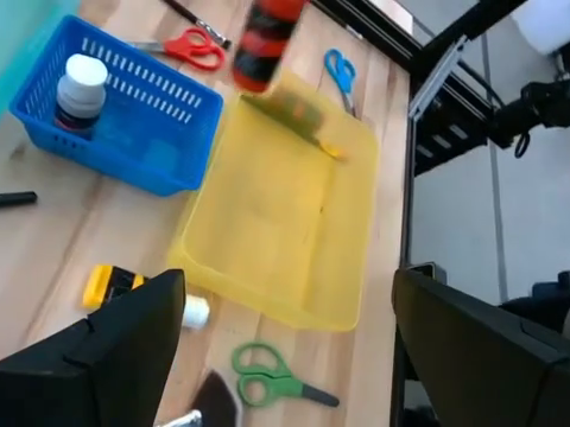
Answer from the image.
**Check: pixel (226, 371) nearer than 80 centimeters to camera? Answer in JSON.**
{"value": true}

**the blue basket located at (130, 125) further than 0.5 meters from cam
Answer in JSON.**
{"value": false}

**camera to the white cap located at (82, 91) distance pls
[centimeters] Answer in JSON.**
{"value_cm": 25.9}

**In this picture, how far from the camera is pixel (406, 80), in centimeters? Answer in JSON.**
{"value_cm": 72.3}

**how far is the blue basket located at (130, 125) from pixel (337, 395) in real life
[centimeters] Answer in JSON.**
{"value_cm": 35.1}

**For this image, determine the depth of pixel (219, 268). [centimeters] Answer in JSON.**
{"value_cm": 37.7}

